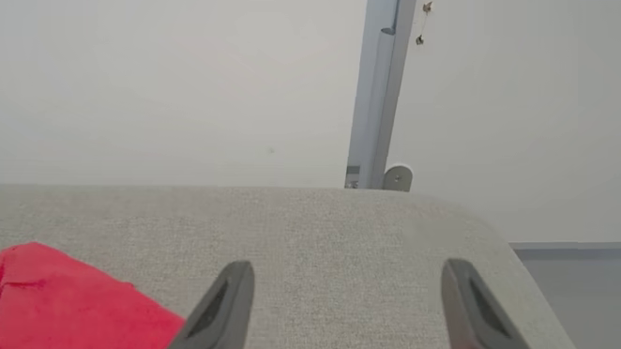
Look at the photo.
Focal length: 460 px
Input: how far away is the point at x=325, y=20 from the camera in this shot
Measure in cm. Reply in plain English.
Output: From the viewpoint of this photo, the point at x=325, y=20 is 50.5cm away.
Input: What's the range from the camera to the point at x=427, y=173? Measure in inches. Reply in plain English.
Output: From the viewpoint of this photo, the point at x=427, y=173 is 28.2in away.
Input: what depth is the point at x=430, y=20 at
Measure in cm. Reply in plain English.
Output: Looking through the camera, the point at x=430, y=20 is about 58.2cm away.
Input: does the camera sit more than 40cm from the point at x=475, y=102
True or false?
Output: True.
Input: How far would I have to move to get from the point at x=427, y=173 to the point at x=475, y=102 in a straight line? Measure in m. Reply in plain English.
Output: The distance from the point at x=427, y=173 to the point at x=475, y=102 is 0.129m.
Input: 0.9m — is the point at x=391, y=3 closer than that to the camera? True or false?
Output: True.
